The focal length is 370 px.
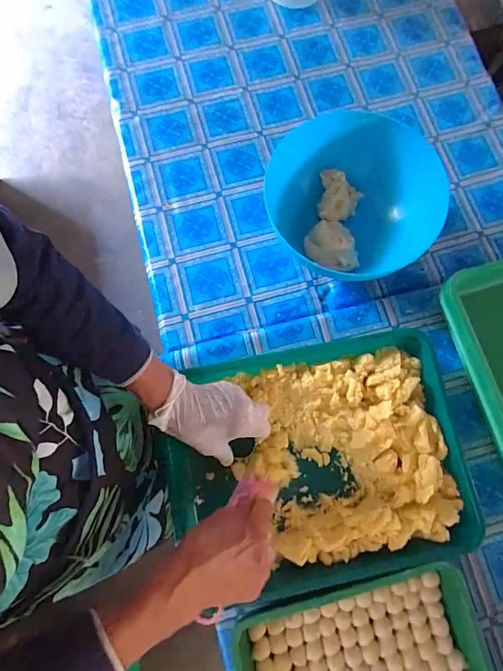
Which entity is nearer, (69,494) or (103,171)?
(69,494)

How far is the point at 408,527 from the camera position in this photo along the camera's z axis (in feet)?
1.396

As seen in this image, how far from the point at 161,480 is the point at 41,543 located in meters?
0.259

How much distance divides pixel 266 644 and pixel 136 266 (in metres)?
1.207

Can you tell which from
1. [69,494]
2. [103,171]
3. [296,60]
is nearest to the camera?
[69,494]

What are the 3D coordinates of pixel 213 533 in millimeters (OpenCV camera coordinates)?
(-35, 183, 344)

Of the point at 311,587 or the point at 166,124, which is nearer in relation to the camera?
the point at 311,587

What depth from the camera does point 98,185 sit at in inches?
51.64

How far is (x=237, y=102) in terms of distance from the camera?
0.644 meters

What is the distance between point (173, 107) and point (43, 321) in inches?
19.68

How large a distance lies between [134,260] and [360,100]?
0.959 m

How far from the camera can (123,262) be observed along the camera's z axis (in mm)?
1378

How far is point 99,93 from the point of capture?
140.0 cm

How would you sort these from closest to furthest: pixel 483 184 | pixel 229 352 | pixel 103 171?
pixel 229 352 < pixel 483 184 < pixel 103 171

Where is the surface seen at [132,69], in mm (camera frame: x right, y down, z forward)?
(-211, -476, 666)

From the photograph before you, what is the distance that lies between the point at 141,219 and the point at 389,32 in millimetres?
559

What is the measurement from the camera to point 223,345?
519mm

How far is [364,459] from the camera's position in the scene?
467 mm

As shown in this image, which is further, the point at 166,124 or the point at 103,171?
the point at 103,171

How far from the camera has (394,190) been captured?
1.744 feet

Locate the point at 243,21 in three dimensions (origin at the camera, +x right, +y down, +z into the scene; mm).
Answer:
(-15, -593, 697)

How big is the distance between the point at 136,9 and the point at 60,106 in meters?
0.943

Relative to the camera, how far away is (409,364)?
0.474 metres
